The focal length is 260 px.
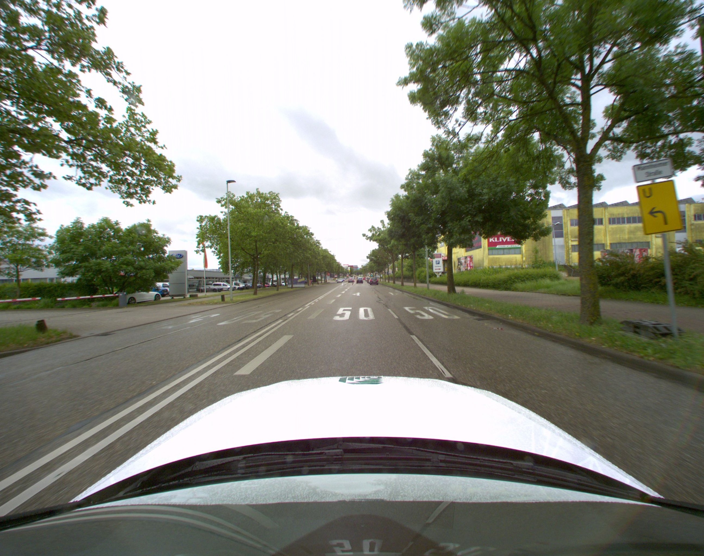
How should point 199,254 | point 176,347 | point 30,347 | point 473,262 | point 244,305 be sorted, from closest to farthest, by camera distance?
point 176,347 → point 30,347 → point 244,305 → point 199,254 → point 473,262

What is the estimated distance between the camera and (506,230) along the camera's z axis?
13174 mm

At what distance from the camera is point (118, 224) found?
20.1 m

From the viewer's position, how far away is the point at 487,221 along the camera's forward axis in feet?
44.8

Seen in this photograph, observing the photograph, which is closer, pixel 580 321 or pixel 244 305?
pixel 580 321

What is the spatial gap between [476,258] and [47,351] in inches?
2059

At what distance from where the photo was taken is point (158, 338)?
779 centimetres

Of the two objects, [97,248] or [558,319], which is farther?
[97,248]

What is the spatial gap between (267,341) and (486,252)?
152 ft

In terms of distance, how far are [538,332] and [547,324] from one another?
0.33 metres

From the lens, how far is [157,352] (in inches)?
236

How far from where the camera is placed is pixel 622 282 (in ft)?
38.9

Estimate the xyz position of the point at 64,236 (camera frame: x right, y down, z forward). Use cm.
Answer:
(-2096, -284, 1888)

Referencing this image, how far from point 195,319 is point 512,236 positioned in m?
17.2

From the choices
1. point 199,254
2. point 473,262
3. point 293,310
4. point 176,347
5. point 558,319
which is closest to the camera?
point 176,347

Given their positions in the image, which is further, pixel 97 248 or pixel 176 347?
pixel 97 248

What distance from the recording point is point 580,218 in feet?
21.2

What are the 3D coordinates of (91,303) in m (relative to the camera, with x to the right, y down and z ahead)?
(-19.50, 1.99, 19.37)

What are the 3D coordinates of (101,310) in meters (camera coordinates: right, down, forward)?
(-16.97, 2.22, 17.52)

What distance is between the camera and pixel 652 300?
10.3 m

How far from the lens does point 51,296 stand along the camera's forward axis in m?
20.2

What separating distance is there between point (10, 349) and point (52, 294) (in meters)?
18.8

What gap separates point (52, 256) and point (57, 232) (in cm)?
333
